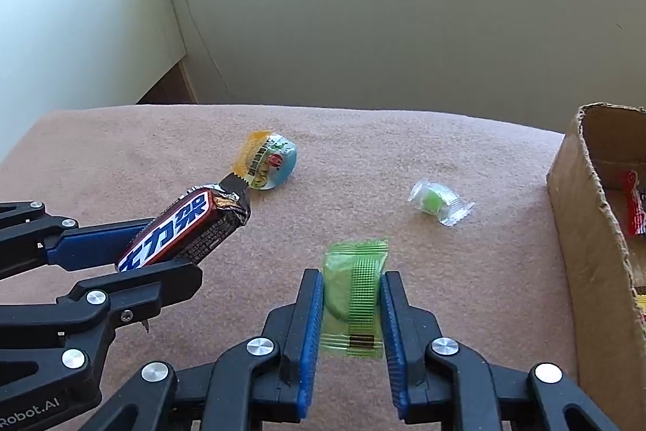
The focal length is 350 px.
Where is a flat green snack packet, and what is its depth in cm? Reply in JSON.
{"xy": [354, 294], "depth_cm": 11.7}
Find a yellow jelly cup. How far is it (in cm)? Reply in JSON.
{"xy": [270, 161], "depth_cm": 21.0}
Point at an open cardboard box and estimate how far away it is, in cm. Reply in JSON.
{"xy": [591, 244], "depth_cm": 12.3}
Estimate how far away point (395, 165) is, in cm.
22.1
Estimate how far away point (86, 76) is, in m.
0.438
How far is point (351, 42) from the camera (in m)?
0.612
